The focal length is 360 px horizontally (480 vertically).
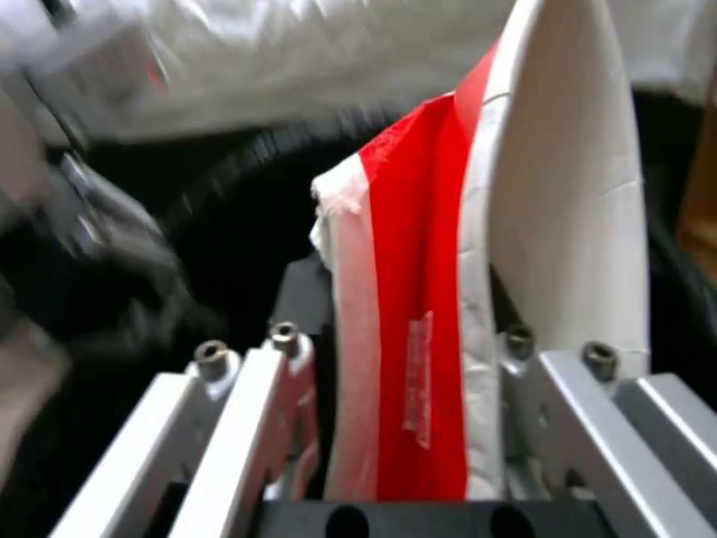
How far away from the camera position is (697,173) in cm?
83.2

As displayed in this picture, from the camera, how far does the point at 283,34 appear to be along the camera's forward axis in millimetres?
578

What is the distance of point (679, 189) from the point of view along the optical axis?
879 millimetres

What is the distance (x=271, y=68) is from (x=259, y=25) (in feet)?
0.166

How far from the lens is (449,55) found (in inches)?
25.92

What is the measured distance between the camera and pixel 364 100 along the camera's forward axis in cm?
66.3

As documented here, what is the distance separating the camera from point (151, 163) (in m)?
0.665

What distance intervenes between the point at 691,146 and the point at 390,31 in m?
0.756

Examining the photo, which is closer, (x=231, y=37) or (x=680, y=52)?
(x=231, y=37)

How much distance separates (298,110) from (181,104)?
198 millimetres

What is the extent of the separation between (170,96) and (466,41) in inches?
20.48

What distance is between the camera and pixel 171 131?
642mm

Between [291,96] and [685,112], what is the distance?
85.9cm

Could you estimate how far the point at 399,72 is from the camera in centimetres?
66.0

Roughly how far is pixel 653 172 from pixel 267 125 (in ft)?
2.906

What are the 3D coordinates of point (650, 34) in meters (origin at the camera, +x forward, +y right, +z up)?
(0.696, 0.562, 0.344)

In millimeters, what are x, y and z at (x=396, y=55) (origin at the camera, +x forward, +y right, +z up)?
(642, 64, 286)

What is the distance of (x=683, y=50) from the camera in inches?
27.97

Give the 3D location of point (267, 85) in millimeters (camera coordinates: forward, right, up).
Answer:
(613, -156, 235)
